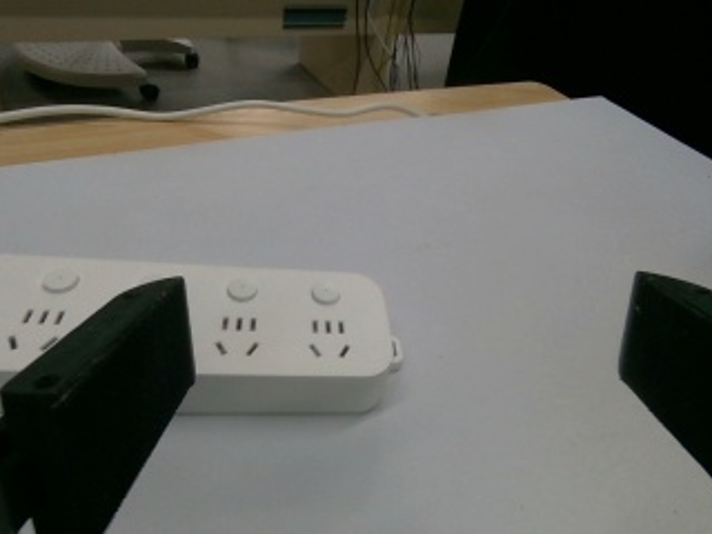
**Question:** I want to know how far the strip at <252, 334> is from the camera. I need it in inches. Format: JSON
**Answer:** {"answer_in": 8.7}

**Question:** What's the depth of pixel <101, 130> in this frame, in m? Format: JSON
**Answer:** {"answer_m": 0.415}

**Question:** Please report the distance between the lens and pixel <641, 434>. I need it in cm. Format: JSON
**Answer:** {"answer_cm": 25.5}

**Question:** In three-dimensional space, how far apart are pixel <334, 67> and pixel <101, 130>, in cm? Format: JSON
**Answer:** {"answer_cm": 153.1}

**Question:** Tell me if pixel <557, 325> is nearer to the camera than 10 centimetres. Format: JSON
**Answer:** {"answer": false}

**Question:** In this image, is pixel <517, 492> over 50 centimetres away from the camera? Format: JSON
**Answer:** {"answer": false}

